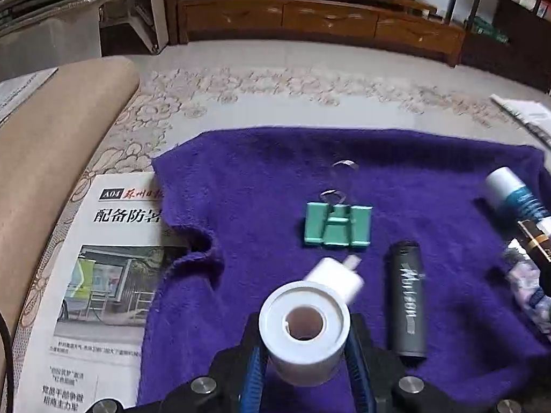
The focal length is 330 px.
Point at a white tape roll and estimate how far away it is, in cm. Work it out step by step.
Pixel: (303, 317)
Edges: (260, 333), (348, 333)
Apparent span = 348 - 260 = 88 px
Actual span: about 2.7 cm
Depth = focal length * actual span / apparent span = 330 * 2.7 / 88 = 10.1 cm
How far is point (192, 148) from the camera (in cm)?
21.5
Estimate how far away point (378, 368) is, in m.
0.09
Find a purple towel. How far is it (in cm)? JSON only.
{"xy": [237, 189], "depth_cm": 22.7}
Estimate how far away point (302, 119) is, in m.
0.32
